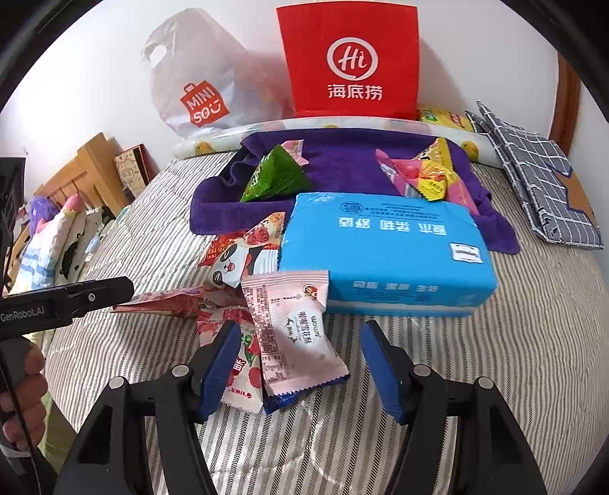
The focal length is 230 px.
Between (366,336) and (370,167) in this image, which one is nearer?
(366,336)

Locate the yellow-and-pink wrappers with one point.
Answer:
[426,175]

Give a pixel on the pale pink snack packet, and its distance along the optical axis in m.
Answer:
(293, 331), 0.132 m

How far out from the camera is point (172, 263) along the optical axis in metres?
0.243

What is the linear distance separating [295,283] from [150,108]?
75.4cm

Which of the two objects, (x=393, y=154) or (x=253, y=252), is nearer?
(x=253, y=252)

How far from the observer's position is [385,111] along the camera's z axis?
1.085 ft

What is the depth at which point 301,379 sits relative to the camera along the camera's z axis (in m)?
0.134

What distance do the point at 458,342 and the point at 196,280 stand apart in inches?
9.79

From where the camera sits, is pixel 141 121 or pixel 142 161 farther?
pixel 142 161

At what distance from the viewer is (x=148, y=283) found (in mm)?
229

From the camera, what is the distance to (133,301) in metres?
0.169

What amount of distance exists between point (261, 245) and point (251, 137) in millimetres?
281

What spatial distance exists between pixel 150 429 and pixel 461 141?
0.555 meters

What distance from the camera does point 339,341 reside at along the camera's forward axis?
6.61 inches

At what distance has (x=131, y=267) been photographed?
0.251 metres

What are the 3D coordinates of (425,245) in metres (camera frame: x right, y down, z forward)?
(0.082, -0.013, 0.139)

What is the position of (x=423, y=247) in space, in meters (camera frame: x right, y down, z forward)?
(0.080, -0.011, 0.139)

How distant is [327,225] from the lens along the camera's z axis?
15.9cm
